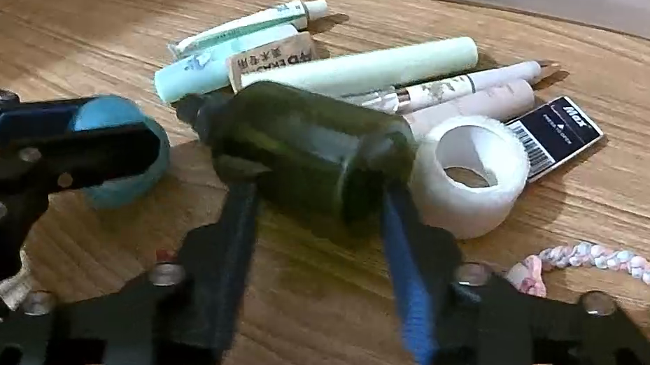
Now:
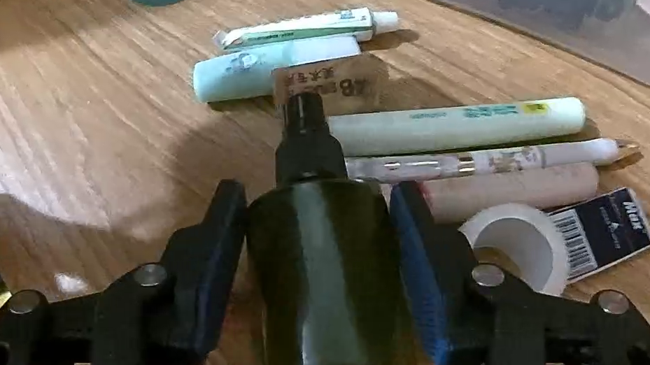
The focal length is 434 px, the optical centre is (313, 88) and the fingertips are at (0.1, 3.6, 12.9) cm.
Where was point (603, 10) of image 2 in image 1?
out of view
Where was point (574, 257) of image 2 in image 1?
[532, 157]
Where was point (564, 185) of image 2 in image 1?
[504, 102]
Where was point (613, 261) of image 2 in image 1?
[569, 155]
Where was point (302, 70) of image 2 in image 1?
[253, 53]
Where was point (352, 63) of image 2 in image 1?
[296, 41]
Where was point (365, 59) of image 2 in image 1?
[306, 37]
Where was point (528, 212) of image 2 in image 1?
[479, 119]
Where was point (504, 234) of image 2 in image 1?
[461, 141]
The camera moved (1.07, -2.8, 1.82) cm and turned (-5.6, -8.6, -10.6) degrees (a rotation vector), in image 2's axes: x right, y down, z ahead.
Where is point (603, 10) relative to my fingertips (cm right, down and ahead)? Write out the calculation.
In image 1: out of view, so can't triangulate
Depth by eye ≈ 16.6 cm
Right of the camera ≈ 13.4 cm
Down from the camera ≈ -3.6 cm
Offset = (right, down, depth) - fingertips = (13.4, -3.6, 16.6) - (0.1, 3.6, 12.9) = (13.3, -7.2, 3.7) cm
Between the fingers? no
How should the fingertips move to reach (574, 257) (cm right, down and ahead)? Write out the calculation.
In image 1: (532, 157)
Lens distortion: too large to triangulate
Depth by eye ≈ 12.0 cm
Right of the camera ≈ 8.9 cm
Down from the camera ≈ 5.8 cm
Offset = (right, down, depth) - fingertips = (8.9, 5.8, 12.0) - (0.1, 3.6, 12.9) = (8.8, 2.2, -0.9) cm
Between the fingers? no
